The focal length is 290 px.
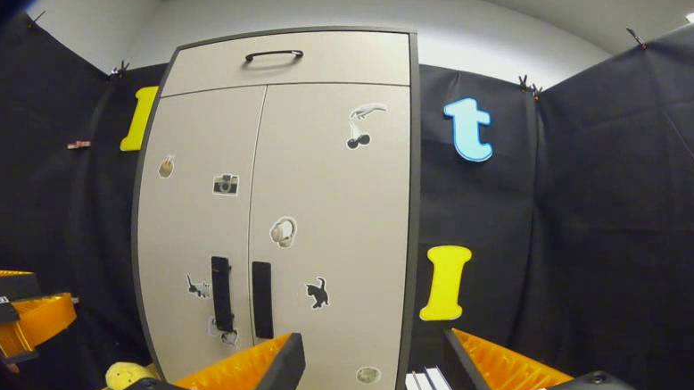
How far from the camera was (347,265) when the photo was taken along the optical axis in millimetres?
421

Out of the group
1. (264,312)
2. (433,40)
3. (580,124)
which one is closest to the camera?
(264,312)

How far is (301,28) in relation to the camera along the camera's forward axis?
1.608 ft

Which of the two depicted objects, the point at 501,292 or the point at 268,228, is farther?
the point at 501,292

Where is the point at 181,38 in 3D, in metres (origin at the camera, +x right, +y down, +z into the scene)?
(-0.904, -0.948, 1.121)

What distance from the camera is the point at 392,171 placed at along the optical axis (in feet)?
1.432

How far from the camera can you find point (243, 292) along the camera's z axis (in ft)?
1.389

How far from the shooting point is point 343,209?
433mm

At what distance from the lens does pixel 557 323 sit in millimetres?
586

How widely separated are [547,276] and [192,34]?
77.89 inches

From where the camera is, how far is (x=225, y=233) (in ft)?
1.436

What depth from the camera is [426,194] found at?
3.342ft

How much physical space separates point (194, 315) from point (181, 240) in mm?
168

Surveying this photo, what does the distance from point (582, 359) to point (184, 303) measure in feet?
3.192

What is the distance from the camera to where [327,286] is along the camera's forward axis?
0.419 meters

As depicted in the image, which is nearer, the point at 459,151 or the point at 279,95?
the point at 279,95

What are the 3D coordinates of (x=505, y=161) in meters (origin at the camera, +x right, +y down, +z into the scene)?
(0.629, -0.161, 1.009)

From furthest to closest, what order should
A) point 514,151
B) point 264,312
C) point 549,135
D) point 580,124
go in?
point 514,151
point 549,135
point 580,124
point 264,312

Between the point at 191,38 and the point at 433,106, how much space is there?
1297 millimetres

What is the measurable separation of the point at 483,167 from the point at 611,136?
1.841 feet

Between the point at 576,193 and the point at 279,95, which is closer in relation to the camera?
the point at 279,95

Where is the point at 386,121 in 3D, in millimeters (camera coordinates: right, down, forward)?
(63, -136, 449)

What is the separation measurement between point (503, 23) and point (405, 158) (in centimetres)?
162.8
